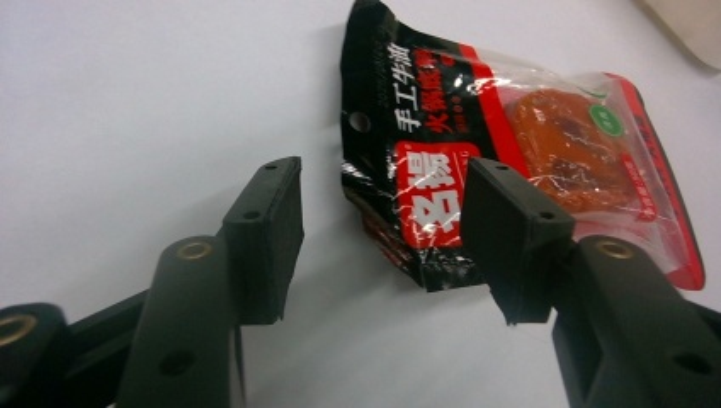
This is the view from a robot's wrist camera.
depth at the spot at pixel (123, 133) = 0.121 m
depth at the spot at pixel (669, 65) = 0.222 m
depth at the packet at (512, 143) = 0.143 m
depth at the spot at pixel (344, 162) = 0.124 m
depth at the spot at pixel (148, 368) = 0.049 m
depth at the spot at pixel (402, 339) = 0.121 m
